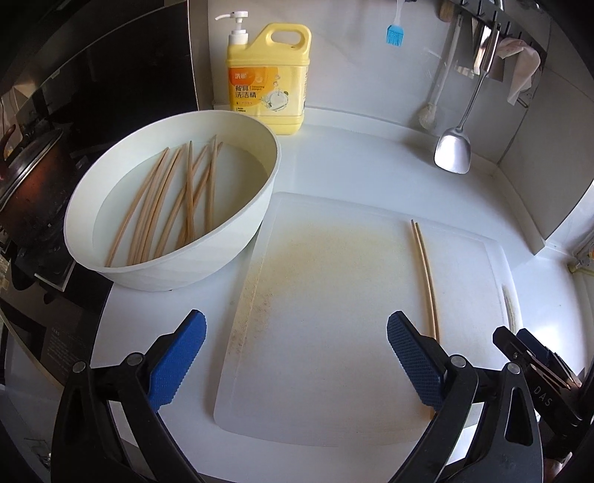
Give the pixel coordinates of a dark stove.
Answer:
(46, 263)

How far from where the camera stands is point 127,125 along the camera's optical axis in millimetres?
359

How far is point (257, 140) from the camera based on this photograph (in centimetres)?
29.0

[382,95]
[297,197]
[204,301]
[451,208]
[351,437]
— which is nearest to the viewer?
[351,437]

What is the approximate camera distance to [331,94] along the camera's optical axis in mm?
388

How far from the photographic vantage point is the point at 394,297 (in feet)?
0.713

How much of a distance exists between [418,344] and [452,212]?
339 mm

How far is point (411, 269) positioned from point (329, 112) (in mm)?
360

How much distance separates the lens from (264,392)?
0.532 feet

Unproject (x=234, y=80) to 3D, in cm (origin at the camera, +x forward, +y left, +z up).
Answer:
(29.8, 10.6, 28.5)

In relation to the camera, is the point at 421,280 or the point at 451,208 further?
the point at 451,208

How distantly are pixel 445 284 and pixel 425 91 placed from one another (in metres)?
0.398

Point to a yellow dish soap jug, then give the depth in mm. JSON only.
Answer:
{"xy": [268, 81], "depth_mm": 301}

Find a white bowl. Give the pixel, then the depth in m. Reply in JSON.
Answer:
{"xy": [237, 222], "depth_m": 0.179}

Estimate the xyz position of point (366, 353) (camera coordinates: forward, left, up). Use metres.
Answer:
(0.185, -0.063, -0.095)

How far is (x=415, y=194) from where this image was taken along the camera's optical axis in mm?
332

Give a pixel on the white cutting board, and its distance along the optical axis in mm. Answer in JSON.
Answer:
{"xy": [334, 297], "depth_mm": 215}

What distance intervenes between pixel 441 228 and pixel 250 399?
1.038 feet

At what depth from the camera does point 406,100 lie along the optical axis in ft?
1.202

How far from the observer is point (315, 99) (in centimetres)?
40.2

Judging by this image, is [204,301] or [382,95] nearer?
[204,301]
